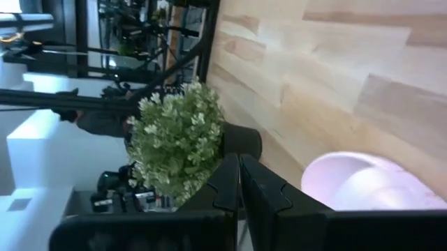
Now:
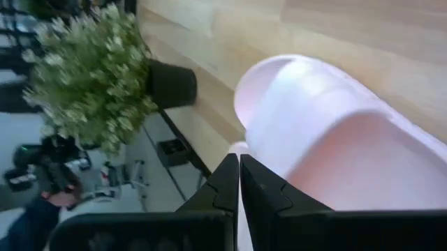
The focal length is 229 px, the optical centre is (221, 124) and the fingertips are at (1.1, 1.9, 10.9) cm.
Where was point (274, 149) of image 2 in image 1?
out of view
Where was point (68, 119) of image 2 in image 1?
[154, 177]
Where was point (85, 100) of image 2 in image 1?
[169, 163]
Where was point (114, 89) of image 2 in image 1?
[193, 156]
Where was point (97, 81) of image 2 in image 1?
[180, 148]
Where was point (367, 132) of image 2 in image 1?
out of view
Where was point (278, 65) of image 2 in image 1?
[353, 162]
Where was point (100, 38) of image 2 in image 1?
[186, 111]
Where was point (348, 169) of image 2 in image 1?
out of view
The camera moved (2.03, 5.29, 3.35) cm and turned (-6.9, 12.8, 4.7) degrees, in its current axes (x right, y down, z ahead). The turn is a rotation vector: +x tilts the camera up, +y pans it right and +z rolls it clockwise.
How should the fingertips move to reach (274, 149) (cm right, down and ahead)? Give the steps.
Same point in image 1: out of view, so can't triangulate
Depth by eye ≈ 15.4 cm
Right of the camera = (x − centre x) × depth ÷ focal length = (274 − 221) × 15.4 ÷ 229 = 3.6 cm
Down from the camera = (y − centre y) × depth ÷ focal length = (149 − 124) × 15.4 ÷ 229 = 1.7 cm
Offset = (right, down, depth) − fingertips = (3.6, 1.7, 15.4) − (1.1, 1.9, 10.9) = (2.5, -0.2, 4.5) cm
If I closed now, would that point be between the fingertips? no
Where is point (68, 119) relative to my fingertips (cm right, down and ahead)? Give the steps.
Same point in image 1: (154, 177)
Lens distortion: small
Without the rotation = (154, 177) rotated by (6.9, -12.8, -4.7) degrees = (100, 160)
Disparity in y = 160 − 119 = 41 px
Pixels from centre = 160 − 124 = 36 px
Depth = (focal length × move down − pixels from centre × move ahead) ÷ disparity = (229 × 5.29 − 36 × 3.35) ÷ 41 = (1211.41 − 120.6) ÷ 41 = 1090.81 ÷ 41 = 26.6 cm
Right of the camera ≈ -18.0 cm
Down from the camera ≈ -0.6 cm
Offset = (right, down, depth) − fingertips = (-18.0, -0.6, 26.6) − (1.1, 1.9, 10.9) = (-19.1, -2.5, 15.7) cm
If I closed now, would that point be between the fingertips? no
